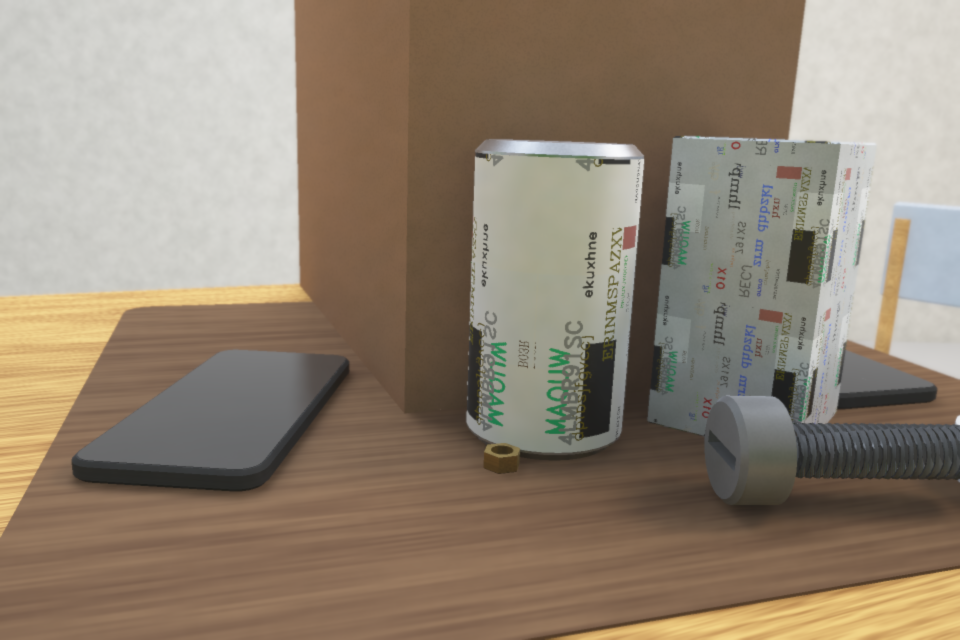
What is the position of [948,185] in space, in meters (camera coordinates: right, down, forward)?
(2.240, -0.643, 3.736)

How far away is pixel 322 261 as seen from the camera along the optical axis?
1.717ft

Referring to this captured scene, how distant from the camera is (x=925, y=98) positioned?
3.634 meters

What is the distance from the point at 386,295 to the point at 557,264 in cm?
11.3

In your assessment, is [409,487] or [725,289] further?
[725,289]

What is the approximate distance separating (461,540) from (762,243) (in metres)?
0.167

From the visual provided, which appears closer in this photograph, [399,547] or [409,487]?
[399,547]

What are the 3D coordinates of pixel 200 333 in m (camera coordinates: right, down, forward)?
(-0.169, 0.008, 0.473)

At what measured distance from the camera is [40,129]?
11.471 feet

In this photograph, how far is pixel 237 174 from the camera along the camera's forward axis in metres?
3.580

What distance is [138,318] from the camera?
50.3 cm

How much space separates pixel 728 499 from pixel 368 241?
0.715ft

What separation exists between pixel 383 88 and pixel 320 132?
16.1cm

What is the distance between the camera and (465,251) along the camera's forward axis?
346 mm

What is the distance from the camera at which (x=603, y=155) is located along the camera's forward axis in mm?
279

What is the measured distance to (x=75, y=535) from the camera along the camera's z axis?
9.47 inches
